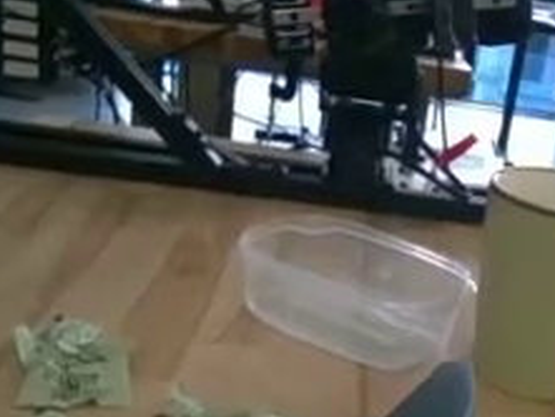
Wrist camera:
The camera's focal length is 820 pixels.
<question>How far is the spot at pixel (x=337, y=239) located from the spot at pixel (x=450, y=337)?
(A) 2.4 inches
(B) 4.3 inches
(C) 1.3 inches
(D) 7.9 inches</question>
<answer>(B) 4.3 inches</answer>
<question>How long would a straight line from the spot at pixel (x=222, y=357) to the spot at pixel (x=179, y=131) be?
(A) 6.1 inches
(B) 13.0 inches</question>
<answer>(B) 13.0 inches</answer>
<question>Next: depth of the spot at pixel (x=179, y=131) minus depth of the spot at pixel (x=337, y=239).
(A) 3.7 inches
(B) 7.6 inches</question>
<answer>(B) 7.6 inches</answer>
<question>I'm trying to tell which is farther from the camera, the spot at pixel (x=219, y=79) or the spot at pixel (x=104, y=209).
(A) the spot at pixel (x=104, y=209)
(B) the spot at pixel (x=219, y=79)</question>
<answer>(B) the spot at pixel (x=219, y=79)</answer>
